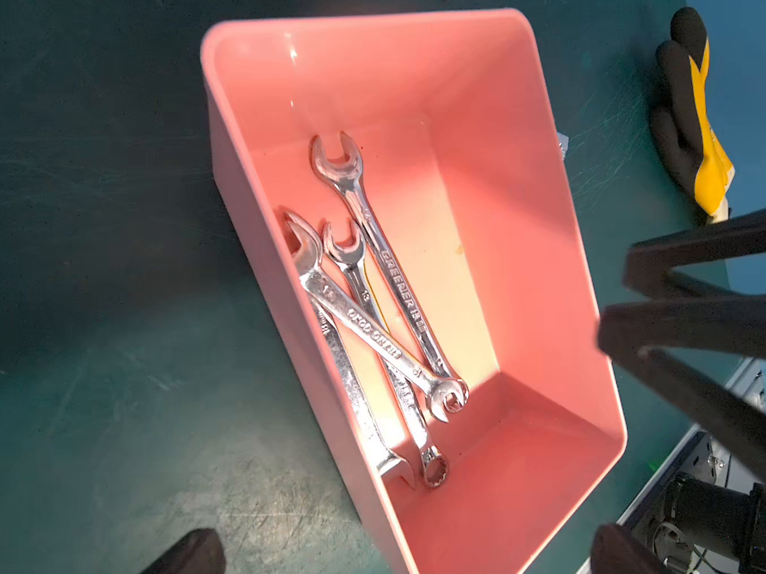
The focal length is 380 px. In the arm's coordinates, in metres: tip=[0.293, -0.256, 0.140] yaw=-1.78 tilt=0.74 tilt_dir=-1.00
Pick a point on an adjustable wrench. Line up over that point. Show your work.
Adjustable wrench: pixel (346, 256)
Going straight down, the gripper lands at: (285, 404)
Gap right in the image: about 0.032 m
Gap up in the image: about 0.075 m
Image right, in the arm's axes = (cos(yaw), sin(yaw)) = (cos(-1.78), sin(-1.78)) = (-0.208, -0.978)
Image up, in the arm's axes = (-sin(yaw), cos(yaw)) = (0.978, -0.208)
Move = gap right * image right + gap up * image up = 0.032 * (-0.208, -0.978) + 0.075 * (0.978, -0.208) = (0.067, -0.047) m
Goal = tip + move = (0.293, -0.256) + (0.067, -0.047) = (0.360, -0.303) m
Distance to move = sqrt(0.067^2 + (-0.047)^2) = 0.082 m
Lined up to begin with (within 0.02 m)? 0.082 >= 0.02, so no
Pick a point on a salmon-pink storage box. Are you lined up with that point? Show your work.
Salmon-pink storage box: pixel (429, 84)
Going straight down, the gripper lands at: (285, 404)
Gap right in the image: about 0.066 m
Gap up in the image: about 0.161 m
Image right, in the arm's axes = (cos(yaw), sin(yaw)) = (cos(-1.78), sin(-1.78)) = (-0.208, -0.978)
Image up, in the arm's axes = (-sin(yaw), cos(yaw)) = (0.978, -0.208)
Move = gap right * image right + gap up * image up = 0.066 * (-0.208, -0.978) + 0.161 * (0.978, -0.208) = (0.144, -0.098) m
Goal = tip + move = (0.293, -0.256) + (0.144, -0.098) = (0.437, -0.354) m
Distance to move = sqrt(0.144^2 + (-0.098)^2) = 0.174 m
Lined up (within 0.02 m)? 0.174 >= 0.02, so no
